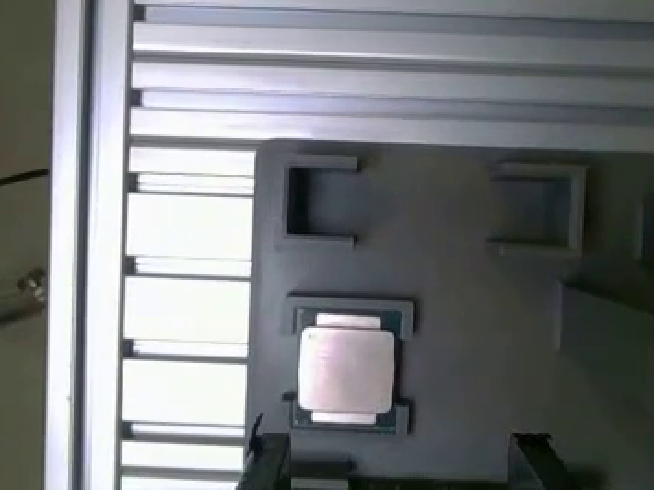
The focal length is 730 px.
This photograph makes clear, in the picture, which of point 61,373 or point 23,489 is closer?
point 61,373

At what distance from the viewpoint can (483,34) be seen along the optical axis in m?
0.336

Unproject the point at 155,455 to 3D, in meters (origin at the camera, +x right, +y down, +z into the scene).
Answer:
(-0.082, 0.101, 0.351)

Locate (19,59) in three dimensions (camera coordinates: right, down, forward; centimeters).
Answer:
(-49.6, -29.9, 117.8)

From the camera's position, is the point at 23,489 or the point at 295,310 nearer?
the point at 295,310

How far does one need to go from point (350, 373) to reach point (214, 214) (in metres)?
0.098

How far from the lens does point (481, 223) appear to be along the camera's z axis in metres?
0.333

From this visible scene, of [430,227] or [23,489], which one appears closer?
[430,227]

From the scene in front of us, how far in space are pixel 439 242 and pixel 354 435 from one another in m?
0.098

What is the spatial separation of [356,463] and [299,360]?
0.059 meters

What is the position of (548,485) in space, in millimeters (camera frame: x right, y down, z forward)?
(39, 42, 127)

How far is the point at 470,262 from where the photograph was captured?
0.334m

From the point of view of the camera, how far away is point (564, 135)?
1.102 feet

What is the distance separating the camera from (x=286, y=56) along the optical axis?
341 millimetres

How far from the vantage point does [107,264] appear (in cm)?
34.9

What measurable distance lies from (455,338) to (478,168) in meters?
0.079

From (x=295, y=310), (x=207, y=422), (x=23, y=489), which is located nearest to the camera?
(x=295, y=310)

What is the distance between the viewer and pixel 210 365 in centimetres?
34.8

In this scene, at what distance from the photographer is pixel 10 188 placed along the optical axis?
46.73 inches

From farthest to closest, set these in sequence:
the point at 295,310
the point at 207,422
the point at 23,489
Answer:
the point at 23,489, the point at 207,422, the point at 295,310

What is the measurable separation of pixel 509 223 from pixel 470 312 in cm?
4.4

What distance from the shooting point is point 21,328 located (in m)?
1.196

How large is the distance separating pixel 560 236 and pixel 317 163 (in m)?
0.107
